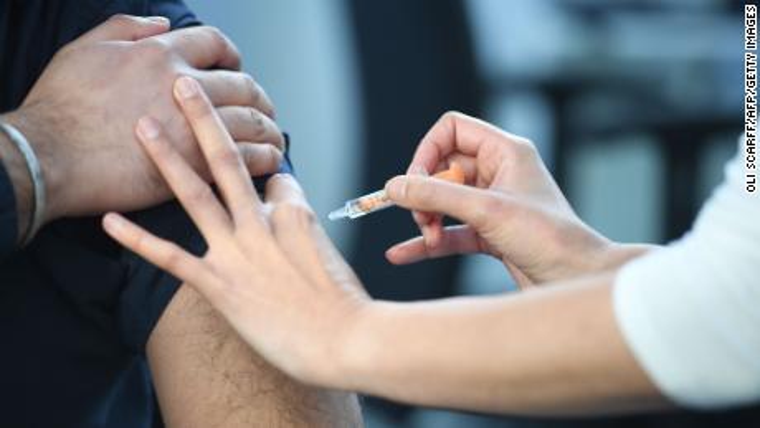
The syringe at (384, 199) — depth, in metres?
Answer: Roughly 1.146 m.
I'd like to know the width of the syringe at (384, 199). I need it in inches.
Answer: It's about 0.4 in across.
